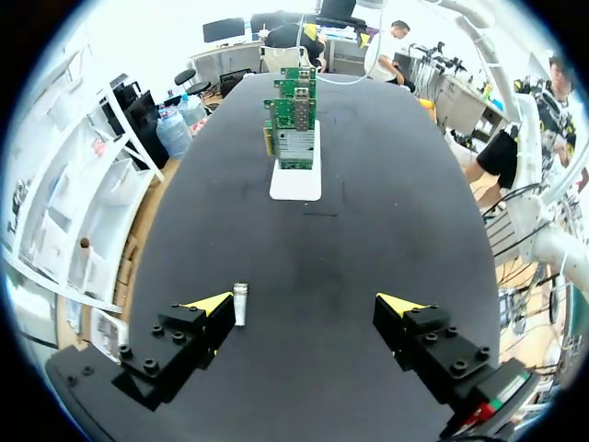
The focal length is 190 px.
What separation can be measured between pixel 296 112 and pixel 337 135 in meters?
0.211

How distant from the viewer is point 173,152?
136.9cm

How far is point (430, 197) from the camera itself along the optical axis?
1.029 ft

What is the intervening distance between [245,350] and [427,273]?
281 mm

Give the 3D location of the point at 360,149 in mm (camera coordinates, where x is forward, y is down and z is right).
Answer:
(366, -156, 116)

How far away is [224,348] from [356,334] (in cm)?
17.4

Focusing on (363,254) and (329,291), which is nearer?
(329,291)

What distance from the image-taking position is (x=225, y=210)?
11.68 inches

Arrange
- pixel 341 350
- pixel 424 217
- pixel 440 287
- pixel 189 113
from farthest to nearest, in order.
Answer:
pixel 189 113 → pixel 424 217 → pixel 440 287 → pixel 341 350

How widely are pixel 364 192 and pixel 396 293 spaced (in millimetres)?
170

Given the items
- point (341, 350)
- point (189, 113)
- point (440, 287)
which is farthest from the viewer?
point (189, 113)

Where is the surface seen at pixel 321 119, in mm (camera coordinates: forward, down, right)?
(419, -257, 43)

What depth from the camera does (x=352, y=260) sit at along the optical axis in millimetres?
260

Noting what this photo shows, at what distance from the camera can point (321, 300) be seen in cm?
23.5

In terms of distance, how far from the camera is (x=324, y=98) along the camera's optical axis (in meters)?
0.477

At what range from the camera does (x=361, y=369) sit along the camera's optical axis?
189 millimetres

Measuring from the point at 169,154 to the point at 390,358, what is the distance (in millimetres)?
1991

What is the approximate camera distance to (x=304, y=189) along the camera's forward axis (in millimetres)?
313

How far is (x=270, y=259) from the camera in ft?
0.853

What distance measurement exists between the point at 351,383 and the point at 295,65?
198.6 centimetres

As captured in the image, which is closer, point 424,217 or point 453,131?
point 424,217

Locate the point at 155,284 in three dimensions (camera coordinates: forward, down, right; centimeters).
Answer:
(23.4, 9.5, -23.8)
